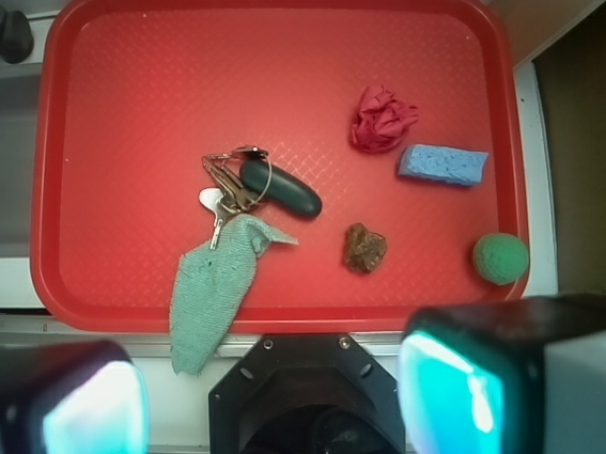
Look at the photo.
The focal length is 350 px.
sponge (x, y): [443, 165]
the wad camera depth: 285 mm
